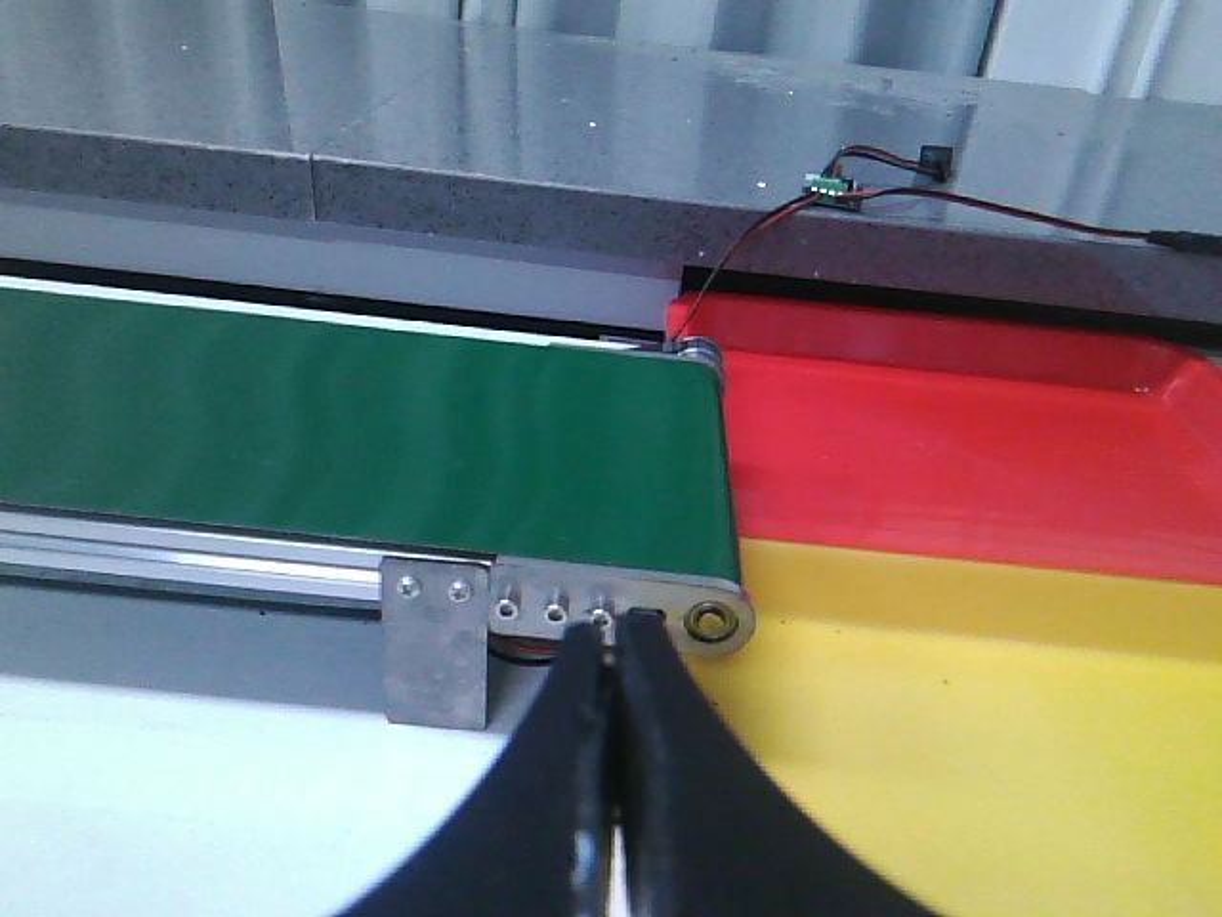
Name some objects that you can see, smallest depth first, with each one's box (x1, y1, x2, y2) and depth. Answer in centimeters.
1. yellow mat: [691, 541, 1222, 917], 33.0 cm
2. red tray: [687, 294, 1222, 583], 51.9 cm
3. small green circuit board: [802, 174, 861, 210], 54.9 cm

